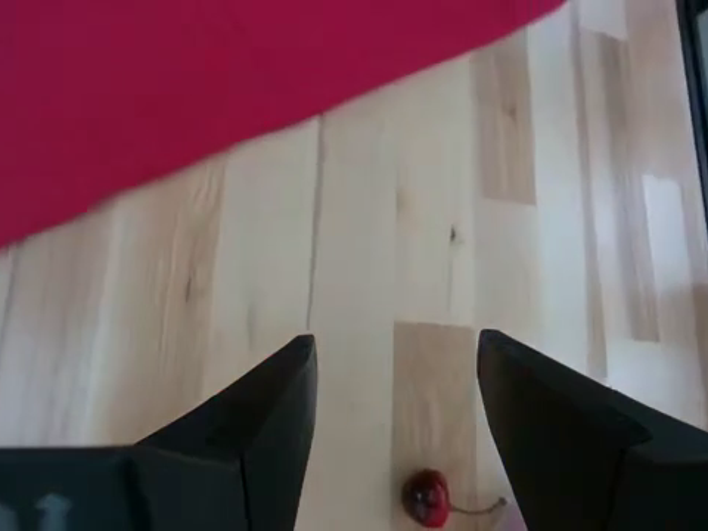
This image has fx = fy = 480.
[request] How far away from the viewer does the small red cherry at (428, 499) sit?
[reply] ~21.3 cm
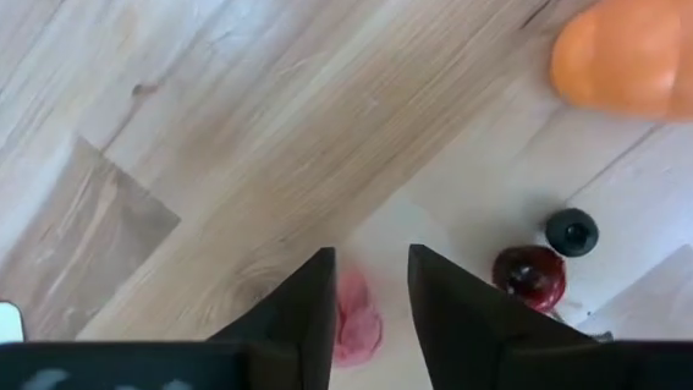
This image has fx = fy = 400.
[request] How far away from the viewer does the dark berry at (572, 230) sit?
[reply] ~13.1 cm
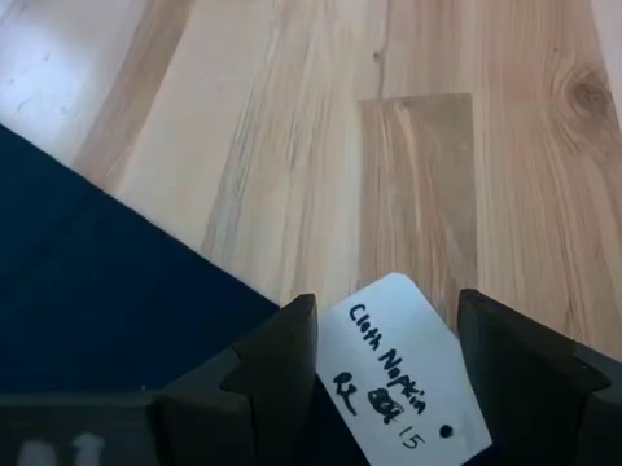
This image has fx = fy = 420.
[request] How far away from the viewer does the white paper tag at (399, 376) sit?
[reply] ~10.1 cm
